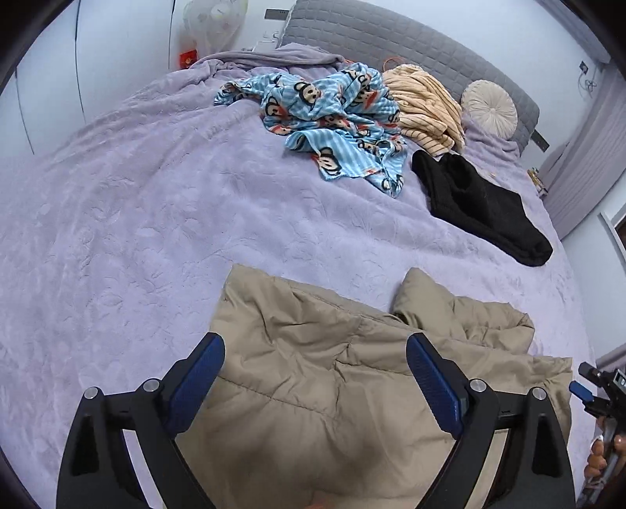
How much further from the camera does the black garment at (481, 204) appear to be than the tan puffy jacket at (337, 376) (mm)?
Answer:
207 millimetres
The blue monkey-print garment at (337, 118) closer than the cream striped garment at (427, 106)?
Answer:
yes
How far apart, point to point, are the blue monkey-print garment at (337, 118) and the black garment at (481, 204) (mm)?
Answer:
361 millimetres
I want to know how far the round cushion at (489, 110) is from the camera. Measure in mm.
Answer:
828 millimetres
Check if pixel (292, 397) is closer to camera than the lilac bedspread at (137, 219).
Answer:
yes
